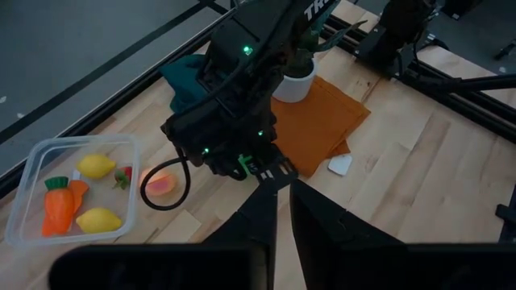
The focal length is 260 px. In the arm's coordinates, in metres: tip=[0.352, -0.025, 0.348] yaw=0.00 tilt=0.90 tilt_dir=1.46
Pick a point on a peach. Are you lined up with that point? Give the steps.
Peach: pixel (161, 184)
Spot straight below the gripper: (238, 274)
Gap right in the picture ≈ -0.136 m
Gap up in the picture ≈ 0.132 m
Picture right, in the arm's axes = (cos(yaw), sin(yaw)) = (cos(0.00), sin(0.00)) = (1.000, 0.000)
Picture up, in the arm's axes = (-sin(yaw), cos(yaw)) = (0.000, 1.000)
Move = gap right · picture right + gap up · picture up = -0.136 · (1.000, 0.000) + 0.132 · (0.000, 1.000) = (-0.136, 0.132) m
Goal = tip + move = (0.352, -0.025) + (-0.136, 0.132) = (0.216, 0.107) m
Distance to move = √((-0.136)² + 0.132²) = 0.190 m
Lined up (within 0.02 m)? 0.190 ≥ 0.02, so no
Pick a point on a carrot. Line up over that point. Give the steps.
Carrot: pixel (61, 207)
Spot straight below the gripper: (238, 274)
Gap right in the picture ≈ -0.286 m
Gap up in the picture ≈ 0.090 m
Picture right, in the arm's axes = (cos(yaw), sin(yaw)) = (cos(0.00), sin(0.00)) = (1.000, 0.000)
Picture up, in the arm's axes = (-sin(yaw), cos(yaw)) = (0.000, 1.000)
Move = gap right · picture right + gap up · picture up = -0.286 · (1.000, 0.000) + 0.090 · (0.000, 1.000) = (-0.286, 0.090) m
Goal = tip + move = (0.352, -0.025) + (-0.286, 0.090) = (0.066, 0.065) m
Distance to move = √((-0.286)² + 0.090²) = 0.300 m
Lined up to begin with (within 0.02 m)? 0.300 ≥ 0.02, so no
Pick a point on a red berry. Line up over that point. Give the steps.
Red berry: pixel (122, 177)
Spot straight below the gripper: (238, 274)
Gap right in the picture ≈ -0.211 m
Gap up in the picture ≈ 0.151 m
Picture right, in the arm's axes = (cos(yaw), sin(yaw)) = (cos(0.00), sin(0.00)) = (1.000, 0.000)
Picture up, in the arm's axes = (-sin(yaw), cos(yaw)) = (0.000, 1.000)
Move = gap right · picture right + gap up · picture up = -0.211 · (1.000, 0.000) + 0.151 · (0.000, 1.000) = (-0.211, 0.151) m
Goal = tip + move = (0.352, -0.025) + (-0.211, 0.151) = (0.141, 0.126) m
Distance to move = √((-0.211)² + 0.151²) = 0.259 m
Lined up to begin with (within 0.02 m)? 0.259 ≥ 0.02, so no
